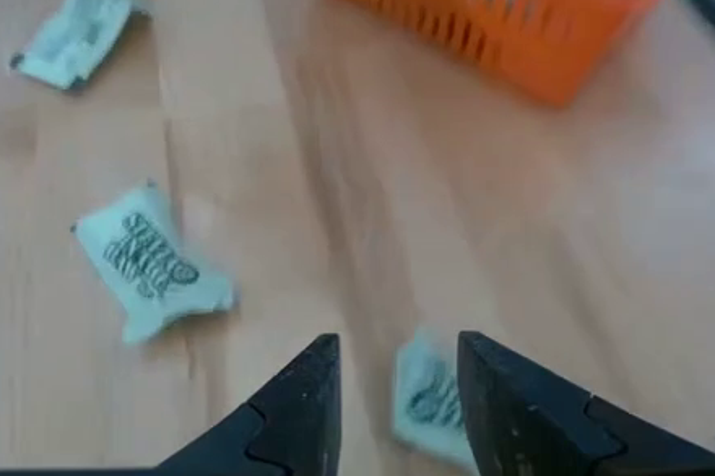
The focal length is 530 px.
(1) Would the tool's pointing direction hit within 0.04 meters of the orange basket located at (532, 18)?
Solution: no
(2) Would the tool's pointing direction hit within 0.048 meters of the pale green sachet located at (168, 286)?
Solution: no
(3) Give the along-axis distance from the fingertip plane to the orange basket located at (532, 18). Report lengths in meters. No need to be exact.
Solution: approx. 0.09 meters
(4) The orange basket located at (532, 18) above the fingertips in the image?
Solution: yes
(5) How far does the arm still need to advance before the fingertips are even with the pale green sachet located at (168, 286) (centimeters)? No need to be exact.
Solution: approx. 5 centimeters
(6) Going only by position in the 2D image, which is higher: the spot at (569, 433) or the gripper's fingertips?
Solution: the gripper's fingertips
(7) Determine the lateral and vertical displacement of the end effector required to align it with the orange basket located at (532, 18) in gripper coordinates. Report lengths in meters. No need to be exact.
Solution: right: 0.05 meters, up: 0.07 meters
